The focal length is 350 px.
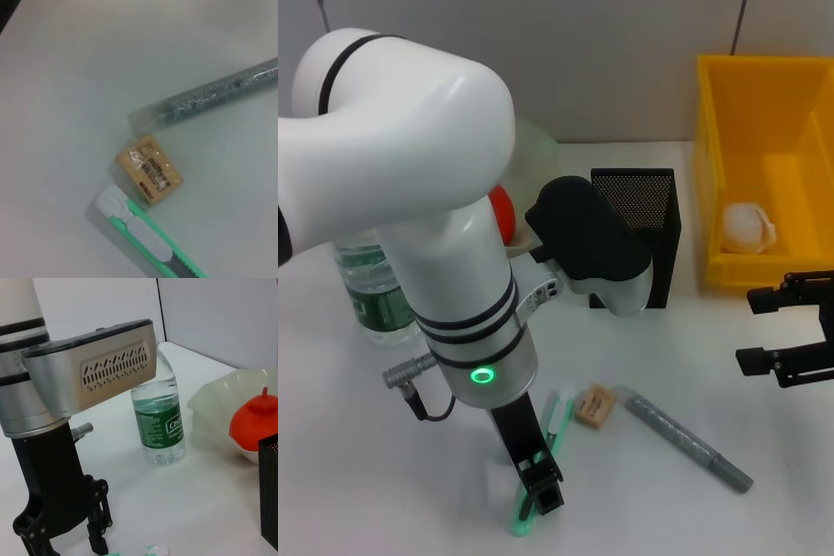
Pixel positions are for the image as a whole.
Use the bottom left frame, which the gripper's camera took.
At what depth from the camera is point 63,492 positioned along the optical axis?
0.281 metres

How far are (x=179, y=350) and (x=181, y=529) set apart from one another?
1.883ft

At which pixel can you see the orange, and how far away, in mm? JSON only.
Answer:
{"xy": [261, 422], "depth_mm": 426}

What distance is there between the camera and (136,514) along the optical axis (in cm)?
40.1

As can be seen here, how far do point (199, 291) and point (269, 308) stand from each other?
201mm

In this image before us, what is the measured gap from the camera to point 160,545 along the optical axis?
0.354 m

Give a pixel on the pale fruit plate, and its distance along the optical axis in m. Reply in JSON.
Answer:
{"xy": [212, 405], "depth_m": 0.513}

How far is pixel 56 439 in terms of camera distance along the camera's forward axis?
10.54 inches

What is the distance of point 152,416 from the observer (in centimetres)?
43.3

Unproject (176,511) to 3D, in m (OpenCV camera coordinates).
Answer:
(0.042, 0.105, 0.394)

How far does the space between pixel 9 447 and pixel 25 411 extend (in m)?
0.366

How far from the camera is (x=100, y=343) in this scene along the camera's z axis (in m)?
0.246

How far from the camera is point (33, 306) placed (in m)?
0.251

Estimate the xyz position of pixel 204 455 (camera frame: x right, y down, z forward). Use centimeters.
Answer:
(8.7, 5.2, 47.5)

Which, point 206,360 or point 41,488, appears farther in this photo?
point 206,360

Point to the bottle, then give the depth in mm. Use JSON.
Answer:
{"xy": [159, 422], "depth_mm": 436}

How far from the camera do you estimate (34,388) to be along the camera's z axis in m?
0.251

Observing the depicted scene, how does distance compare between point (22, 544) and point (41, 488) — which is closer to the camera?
point (41, 488)

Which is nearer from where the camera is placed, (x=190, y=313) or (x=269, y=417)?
(x=269, y=417)

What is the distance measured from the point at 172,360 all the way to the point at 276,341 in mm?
274
